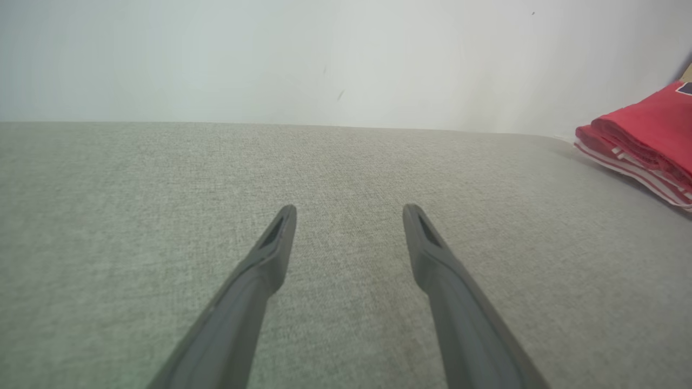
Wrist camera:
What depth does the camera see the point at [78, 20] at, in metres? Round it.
0.28 metres
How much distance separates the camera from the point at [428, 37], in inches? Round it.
17 inches
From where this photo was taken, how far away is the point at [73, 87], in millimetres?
306 millimetres
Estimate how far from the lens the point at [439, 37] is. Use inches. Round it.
18 inches
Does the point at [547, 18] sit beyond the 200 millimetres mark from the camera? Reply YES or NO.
YES
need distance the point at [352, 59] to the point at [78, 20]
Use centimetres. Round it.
35 centimetres
